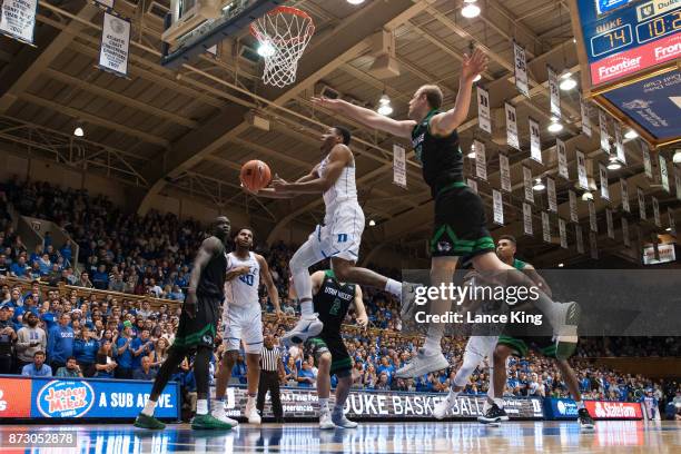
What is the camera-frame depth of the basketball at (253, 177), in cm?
554.3
